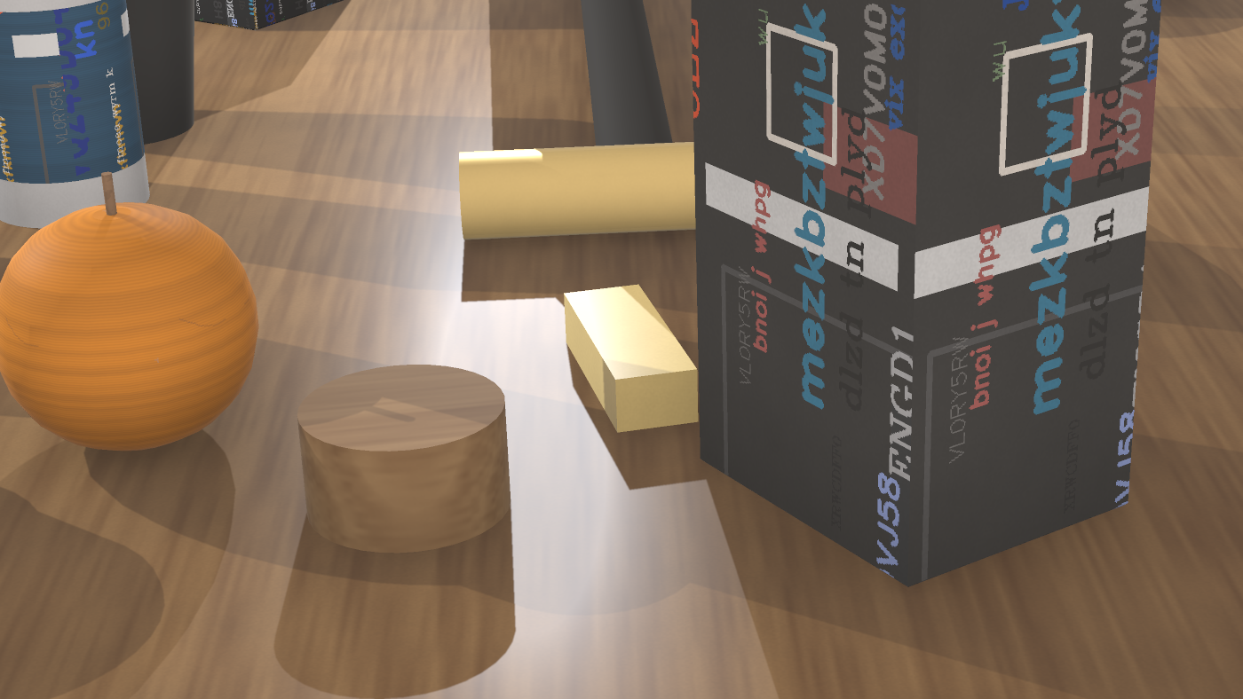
depth from camera for the cylinder @ (405, 458)
(Unit: mm) Leave out the unit.
Answer: 473
depth from camera for the hammer @ (592, 178)
(Unit: mm) Leave out the unit.
Answer: 651
depth from camera for the block @ (630, 358)
(Unit: mm) Leave out the unit.
Answer: 541
depth from camera for the surface at (837, 112)
(Unit: mm) Leave out the unit.
Answer: 440
depth from camera for the surface at (486, 350)
(Unit: mm) Leave out the unit.
Answer: 586
